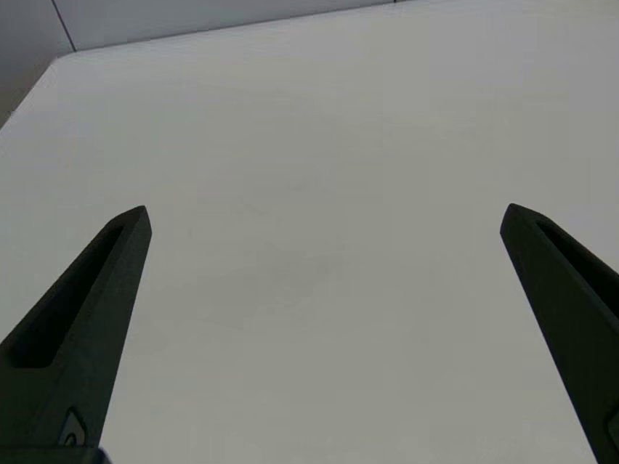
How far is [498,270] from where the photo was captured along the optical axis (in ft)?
0.835

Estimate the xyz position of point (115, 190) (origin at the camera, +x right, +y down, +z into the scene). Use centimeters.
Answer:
(-14.6, -3.1, 34.9)

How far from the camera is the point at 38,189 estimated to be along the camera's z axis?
0.363m

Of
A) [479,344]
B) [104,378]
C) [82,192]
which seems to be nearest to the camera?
[104,378]

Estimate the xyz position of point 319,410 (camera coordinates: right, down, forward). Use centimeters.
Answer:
(0.4, 8.0, 20.7)

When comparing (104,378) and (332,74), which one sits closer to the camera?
(104,378)

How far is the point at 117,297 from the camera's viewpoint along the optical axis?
94 millimetres

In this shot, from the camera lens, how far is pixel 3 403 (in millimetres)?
65

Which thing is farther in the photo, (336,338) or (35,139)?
(35,139)

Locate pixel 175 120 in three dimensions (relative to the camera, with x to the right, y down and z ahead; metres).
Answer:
(-0.120, -0.100, 0.419)

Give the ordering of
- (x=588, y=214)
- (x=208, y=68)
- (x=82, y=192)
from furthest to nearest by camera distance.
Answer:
1. (x=208, y=68)
2. (x=82, y=192)
3. (x=588, y=214)

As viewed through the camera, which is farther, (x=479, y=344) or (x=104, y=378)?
(x=479, y=344)

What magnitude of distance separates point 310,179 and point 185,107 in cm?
17.2

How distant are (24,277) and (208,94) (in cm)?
24.0

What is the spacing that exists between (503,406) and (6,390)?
19.1cm

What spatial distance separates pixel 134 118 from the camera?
1.413ft

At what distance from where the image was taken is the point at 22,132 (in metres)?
0.437

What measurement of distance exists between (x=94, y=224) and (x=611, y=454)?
319mm

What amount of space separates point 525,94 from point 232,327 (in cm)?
30.3

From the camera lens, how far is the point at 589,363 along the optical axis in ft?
0.286

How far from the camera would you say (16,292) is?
28.2 centimetres

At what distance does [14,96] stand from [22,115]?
17.0 cm

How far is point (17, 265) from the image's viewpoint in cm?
30.0
